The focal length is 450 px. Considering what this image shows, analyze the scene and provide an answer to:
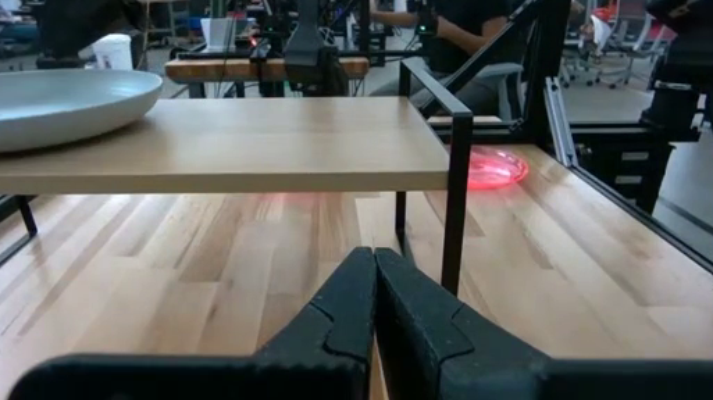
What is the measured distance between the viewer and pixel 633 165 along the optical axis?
78.7 cm

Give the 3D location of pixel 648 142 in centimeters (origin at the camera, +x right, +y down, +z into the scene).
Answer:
(49.3, -9.8, 77.4)

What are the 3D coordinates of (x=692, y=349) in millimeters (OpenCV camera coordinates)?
(241, 107, 333)

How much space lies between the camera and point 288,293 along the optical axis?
0.386 metres

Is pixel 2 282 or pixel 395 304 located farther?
pixel 2 282

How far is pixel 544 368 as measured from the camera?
38mm

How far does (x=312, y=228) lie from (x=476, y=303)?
0.642ft

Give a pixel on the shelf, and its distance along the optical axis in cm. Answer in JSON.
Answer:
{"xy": [209, 157], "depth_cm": 26.2}

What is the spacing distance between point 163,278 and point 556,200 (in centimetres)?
45.8

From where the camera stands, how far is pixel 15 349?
0.317m

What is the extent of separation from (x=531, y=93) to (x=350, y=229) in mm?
431

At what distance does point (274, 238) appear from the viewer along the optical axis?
1.555 feet

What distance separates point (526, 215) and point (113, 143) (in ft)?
1.408

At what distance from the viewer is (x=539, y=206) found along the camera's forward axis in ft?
1.796

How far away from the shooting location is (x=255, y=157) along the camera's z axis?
26.3 centimetres

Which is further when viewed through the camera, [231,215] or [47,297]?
[231,215]

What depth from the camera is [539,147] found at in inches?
29.76
